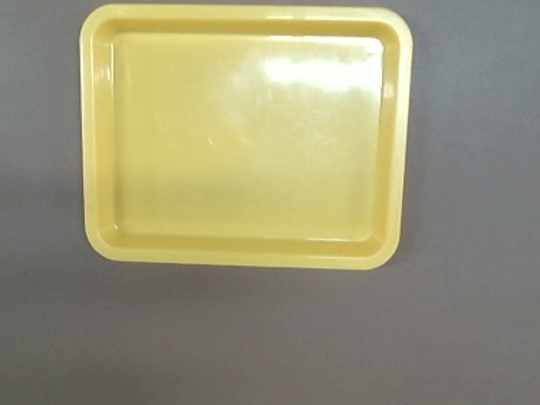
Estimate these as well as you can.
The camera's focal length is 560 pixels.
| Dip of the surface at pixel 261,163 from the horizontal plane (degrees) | 0 |
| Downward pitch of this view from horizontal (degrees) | 82 |
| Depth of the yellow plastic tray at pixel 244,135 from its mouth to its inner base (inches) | 1 |
